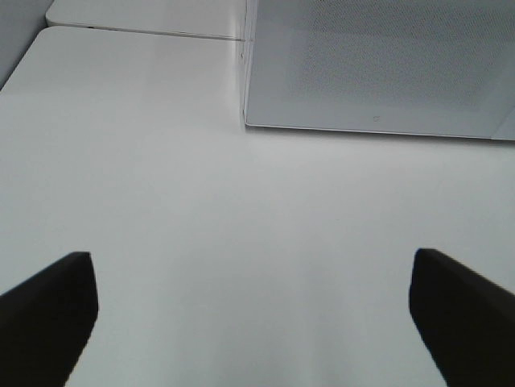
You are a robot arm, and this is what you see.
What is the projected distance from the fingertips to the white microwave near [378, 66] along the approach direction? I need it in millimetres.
Close to 370 millimetres.
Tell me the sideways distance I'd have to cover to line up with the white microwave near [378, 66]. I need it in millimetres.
146 millimetres right, approximately.
